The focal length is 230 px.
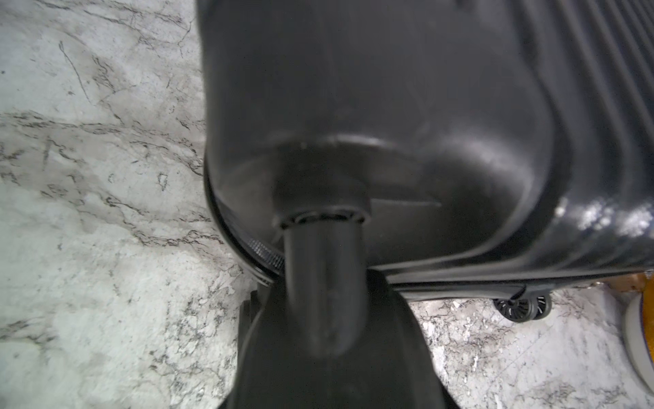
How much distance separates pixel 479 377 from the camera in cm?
28.7

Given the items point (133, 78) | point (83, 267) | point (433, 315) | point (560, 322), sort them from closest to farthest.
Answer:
point (83, 267)
point (133, 78)
point (433, 315)
point (560, 322)

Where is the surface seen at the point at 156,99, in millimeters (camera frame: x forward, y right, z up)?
(232, -180, 104)

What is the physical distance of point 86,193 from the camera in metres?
0.192

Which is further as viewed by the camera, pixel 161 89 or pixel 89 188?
pixel 161 89

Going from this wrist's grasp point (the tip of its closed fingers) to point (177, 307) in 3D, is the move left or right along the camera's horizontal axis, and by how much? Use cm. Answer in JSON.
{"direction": "left", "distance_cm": 13.4}

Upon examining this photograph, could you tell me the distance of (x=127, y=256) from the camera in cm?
19.2

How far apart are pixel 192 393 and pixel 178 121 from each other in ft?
0.767

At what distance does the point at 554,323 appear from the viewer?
1.190 feet

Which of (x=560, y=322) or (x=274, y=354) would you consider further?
(x=560, y=322)

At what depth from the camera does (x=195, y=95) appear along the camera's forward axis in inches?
9.72

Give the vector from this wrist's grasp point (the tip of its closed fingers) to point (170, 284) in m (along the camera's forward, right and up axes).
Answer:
(0.102, -0.142, -0.011)

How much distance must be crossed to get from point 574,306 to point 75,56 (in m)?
0.740

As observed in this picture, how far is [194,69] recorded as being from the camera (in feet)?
0.834

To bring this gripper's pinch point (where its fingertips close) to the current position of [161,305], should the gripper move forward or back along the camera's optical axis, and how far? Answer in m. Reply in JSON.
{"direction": "forward", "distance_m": 0.096}

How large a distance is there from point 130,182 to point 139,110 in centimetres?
7.0

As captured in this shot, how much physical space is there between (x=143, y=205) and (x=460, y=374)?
1.264 ft

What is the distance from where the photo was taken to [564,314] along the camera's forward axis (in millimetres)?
377

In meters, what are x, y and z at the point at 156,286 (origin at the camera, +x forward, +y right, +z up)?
(0.194, -0.151, -0.062)

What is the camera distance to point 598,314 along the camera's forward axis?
41.2 centimetres

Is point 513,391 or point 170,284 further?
point 513,391

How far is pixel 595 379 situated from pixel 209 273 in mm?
593

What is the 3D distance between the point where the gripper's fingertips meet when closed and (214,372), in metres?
0.162

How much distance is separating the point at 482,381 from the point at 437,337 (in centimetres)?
8.3

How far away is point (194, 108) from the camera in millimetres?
243

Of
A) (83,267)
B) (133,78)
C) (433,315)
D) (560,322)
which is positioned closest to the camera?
(83,267)

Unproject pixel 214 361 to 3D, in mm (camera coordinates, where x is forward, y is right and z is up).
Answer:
(195, -102, -122)
